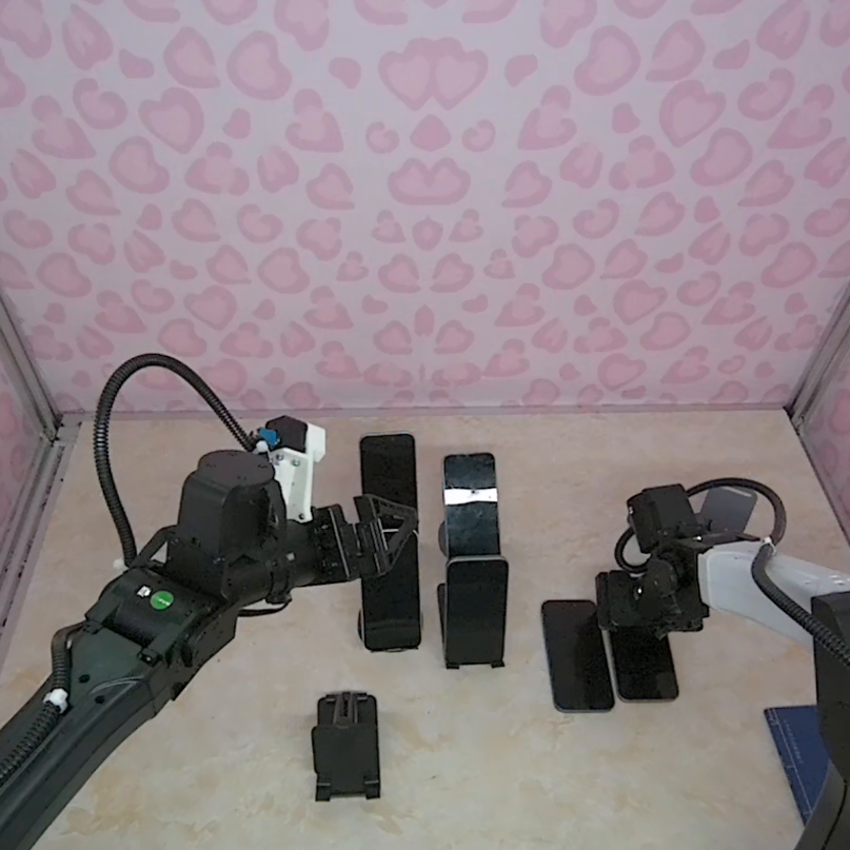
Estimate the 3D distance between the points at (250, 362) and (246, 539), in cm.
65.2
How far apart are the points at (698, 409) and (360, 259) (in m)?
0.597
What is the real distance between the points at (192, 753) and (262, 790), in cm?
9.3
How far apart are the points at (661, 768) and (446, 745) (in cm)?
24.2
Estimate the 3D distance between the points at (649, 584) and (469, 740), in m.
0.273
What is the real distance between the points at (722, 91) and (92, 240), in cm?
79.1
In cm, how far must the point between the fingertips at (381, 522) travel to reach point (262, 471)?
19.3
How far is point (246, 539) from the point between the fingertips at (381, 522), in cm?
19.4
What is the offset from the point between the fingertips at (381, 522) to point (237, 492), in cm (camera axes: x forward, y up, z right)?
-18.9, 3.1, -10.1
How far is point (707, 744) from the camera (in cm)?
90.2
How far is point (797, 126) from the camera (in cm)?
93.1
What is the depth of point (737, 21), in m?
0.850
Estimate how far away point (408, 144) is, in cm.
94.5
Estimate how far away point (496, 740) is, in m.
0.905
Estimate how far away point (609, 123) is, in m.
0.933
